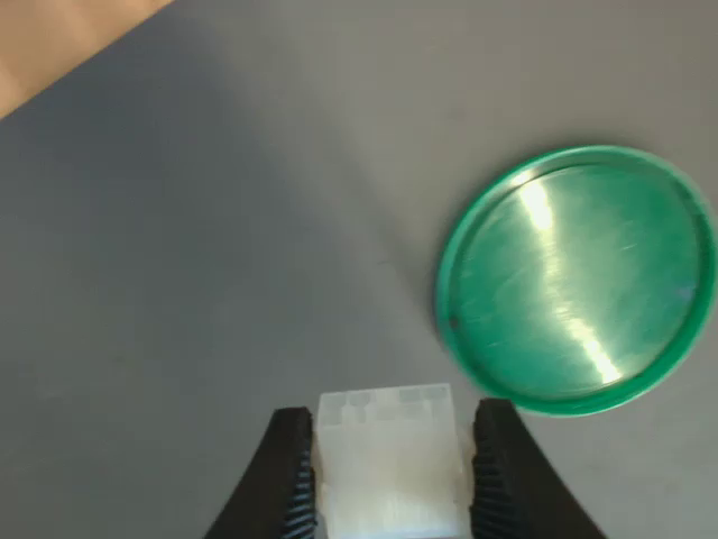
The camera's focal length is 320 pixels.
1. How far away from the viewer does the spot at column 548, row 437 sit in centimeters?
16.3
